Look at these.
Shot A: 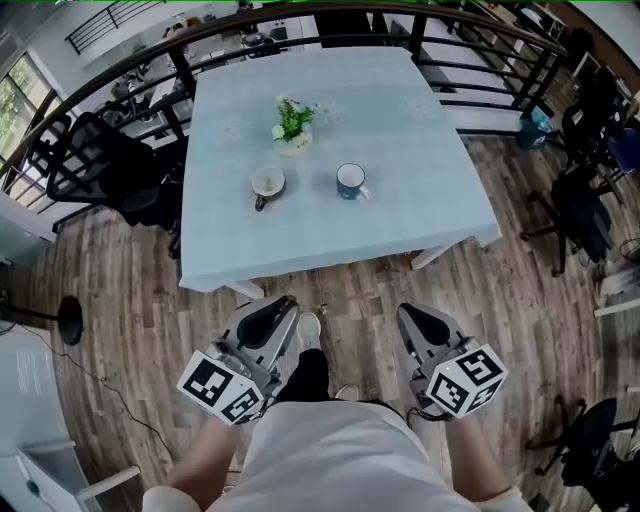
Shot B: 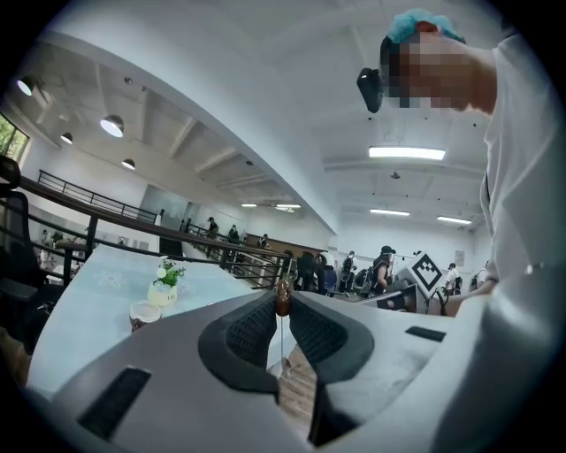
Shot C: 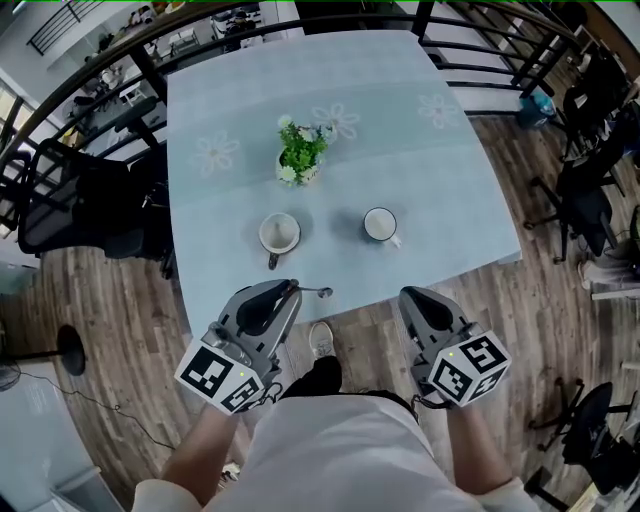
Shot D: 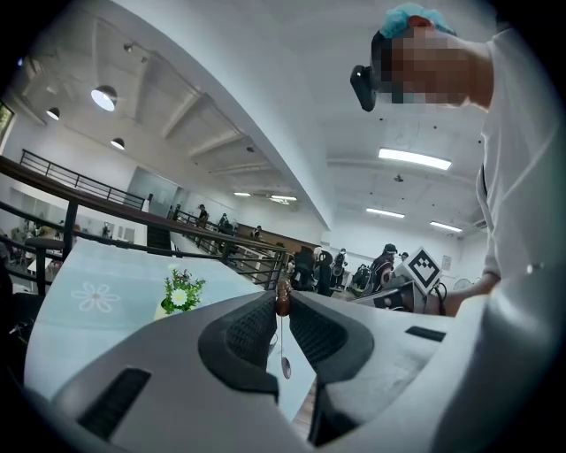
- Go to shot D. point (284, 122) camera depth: 6 ft.
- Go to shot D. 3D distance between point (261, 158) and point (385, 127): 13 ft.
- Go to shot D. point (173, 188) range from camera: 20 ft.
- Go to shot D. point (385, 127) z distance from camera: 7 ft.
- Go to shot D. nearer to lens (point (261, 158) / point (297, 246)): Point (261, 158).
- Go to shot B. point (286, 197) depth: 22 ft.
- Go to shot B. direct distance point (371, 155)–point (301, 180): 5 ft.
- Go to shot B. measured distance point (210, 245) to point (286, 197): 18 ft.
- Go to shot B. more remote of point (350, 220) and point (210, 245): Point (350, 220).
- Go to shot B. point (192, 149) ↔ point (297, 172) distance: 16 ft.
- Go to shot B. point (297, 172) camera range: 9 ft.
